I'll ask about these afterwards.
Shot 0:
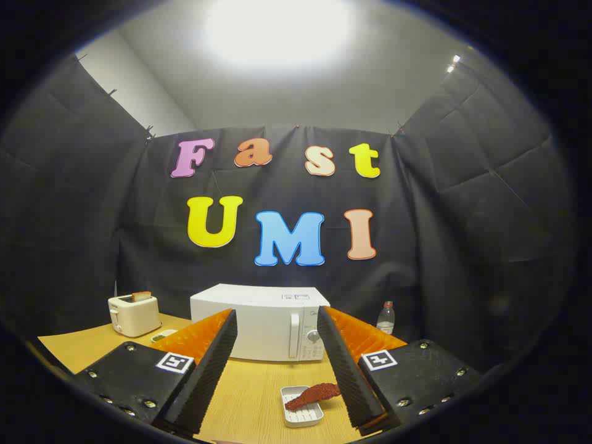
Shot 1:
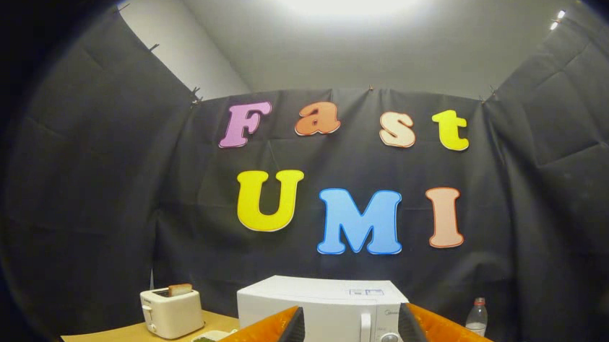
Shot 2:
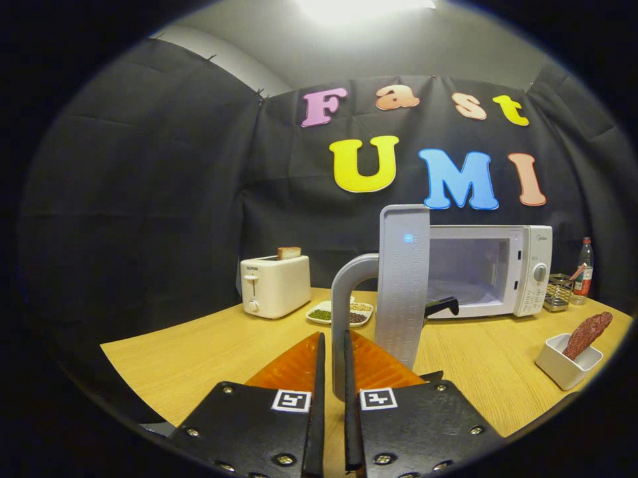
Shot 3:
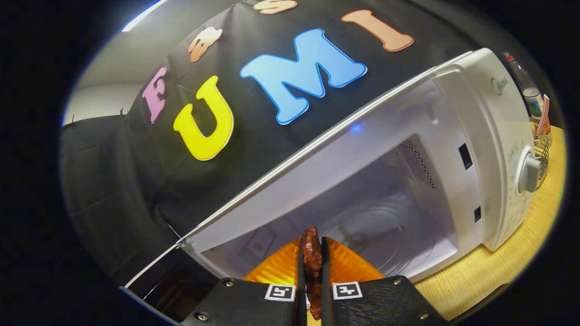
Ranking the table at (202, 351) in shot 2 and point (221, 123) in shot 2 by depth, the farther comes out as point (221, 123) in shot 2.
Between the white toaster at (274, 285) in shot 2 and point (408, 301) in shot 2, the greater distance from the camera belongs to the white toaster at (274, 285) in shot 2.
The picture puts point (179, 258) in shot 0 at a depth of 0.874m.
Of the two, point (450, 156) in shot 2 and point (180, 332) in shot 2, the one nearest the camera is point (180, 332) in shot 2.
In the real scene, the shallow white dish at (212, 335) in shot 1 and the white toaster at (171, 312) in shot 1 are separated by 0.154m, point to point.
